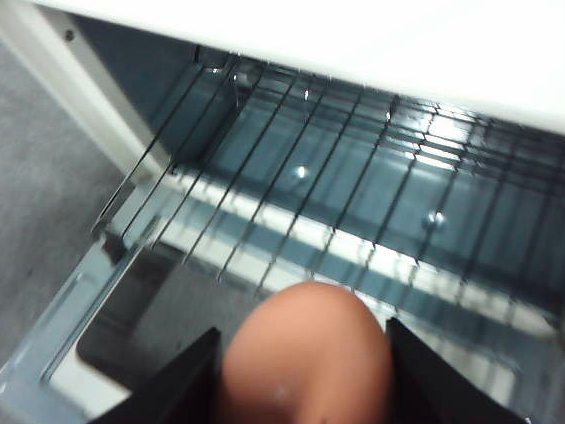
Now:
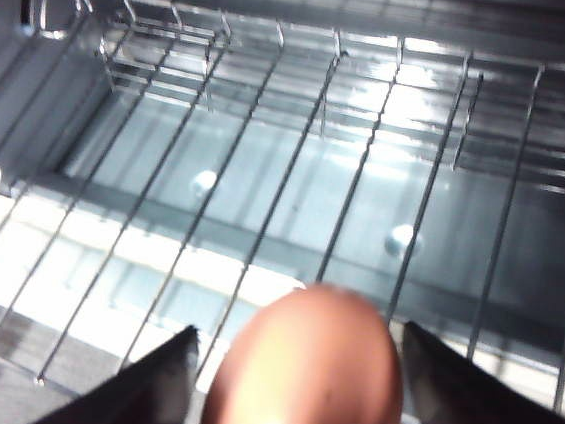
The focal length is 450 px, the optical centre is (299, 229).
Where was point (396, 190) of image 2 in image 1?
[431, 187]
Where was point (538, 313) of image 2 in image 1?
[520, 273]
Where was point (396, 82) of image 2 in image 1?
[437, 113]
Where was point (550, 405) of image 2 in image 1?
[518, 325]
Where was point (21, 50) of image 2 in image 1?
[194, 80]
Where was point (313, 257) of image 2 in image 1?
[373, 228]
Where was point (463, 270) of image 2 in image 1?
[472, 242]
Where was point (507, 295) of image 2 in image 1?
[500, 260]
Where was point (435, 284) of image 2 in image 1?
[453, 250]
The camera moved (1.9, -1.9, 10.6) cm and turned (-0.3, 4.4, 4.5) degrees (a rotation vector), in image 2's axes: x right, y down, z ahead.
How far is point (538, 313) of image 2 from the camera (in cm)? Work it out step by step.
Match in image 1: (520, 273)
Lens distortion: small
With the camera's turn undone = (520, 273) rotated by (0.3, -4.4, -4.5) degrees = (481, 254)
Disparity in y = 254 − 313 = -59 px
Pixels from centre = 254 − 229 = 25 px
Depth = (focal length × move down − pixels from centre × move ahead) / disparity = (450 × (-1.9) − 25 × 10.6) / (-59) = (-855 − 265) / (-59) = -1120 / (-59) = 19.0 cm
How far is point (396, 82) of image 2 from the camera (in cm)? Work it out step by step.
Match in image 1: (437, 113)
Lens distortion: small
With the camera's turn undone = (437, 113) rotated by (0.3, -4.4, -4.5) degrees = (391, 104)
Disparity in y = 104 − 82 = 22 px
Pixels from centre = 104 − 229 = -125 px
Depth = (focal length × move down − pixels from centre × move ahead) / disparity = (450 × (-1.9) − (-125) × 10.6) / 22 = (-855 − (-1325)) / 22 = 470 / 22 = 21.4 cm
